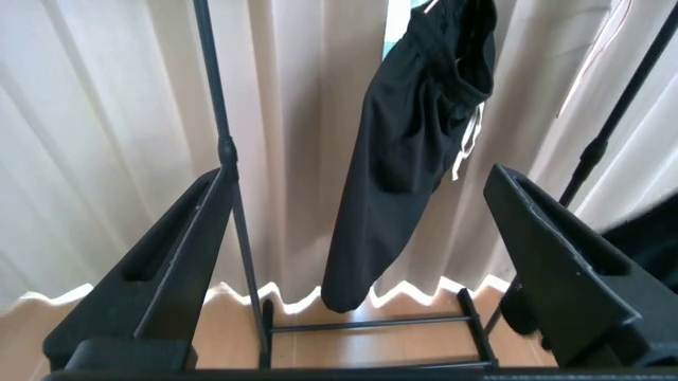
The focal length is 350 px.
[INFO] lens-to-point at [534, 43] distance: 77.1 centimeters
[INFO] range the point at [405, 343] to the point at [477, 331]: 26.7 centimeters
[INFO] lens-to-point at [27, 79] distance: 77.9 centimeters
[INFO] farther item, the point at [92, 214] vs the point at [477, 331]: the point at [477, 331]
[INFO] nearer to lens (the point at [293, 92] / the point at [405, 343]): the point at [293, 92]
[INFO] lens-to-point at [506, 16] distance: 70.4 centimeters
